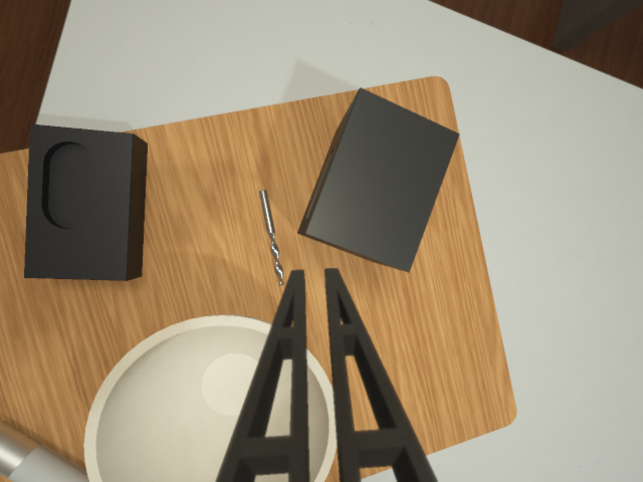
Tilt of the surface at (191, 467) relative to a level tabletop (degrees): 53
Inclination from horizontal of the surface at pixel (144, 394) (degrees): 56
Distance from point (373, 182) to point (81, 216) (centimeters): 16.5
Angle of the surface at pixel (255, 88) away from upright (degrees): 90
